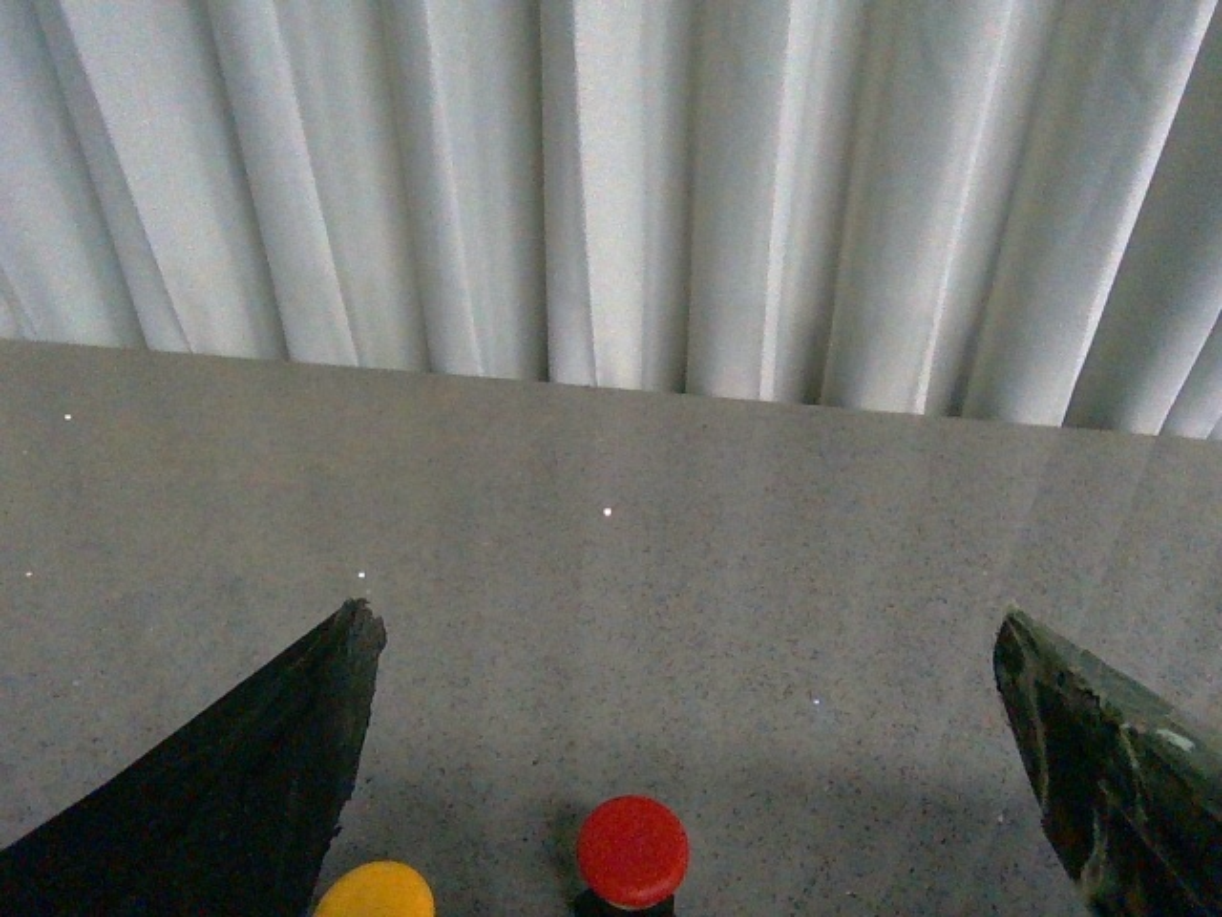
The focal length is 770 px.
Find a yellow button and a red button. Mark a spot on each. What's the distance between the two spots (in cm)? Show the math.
Yellow button: pixel (375, 891), depth ≈ 24.1 cm
Red button: pixel (631, 851), depth ≈ 25.0 cm
Difference in the image plane ≈ 8.2 cm
Depth difference = 25.0 - 24.1 = 0.9 cm
Straight-line distance = sqrt(difference in the image plane^2 + depth difference^2) = sqrt(8.2^2 + 0.9^2) = 8.2 cm
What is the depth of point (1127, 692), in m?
0.079
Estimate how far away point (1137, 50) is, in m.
0.493
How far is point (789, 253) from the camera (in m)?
0.627
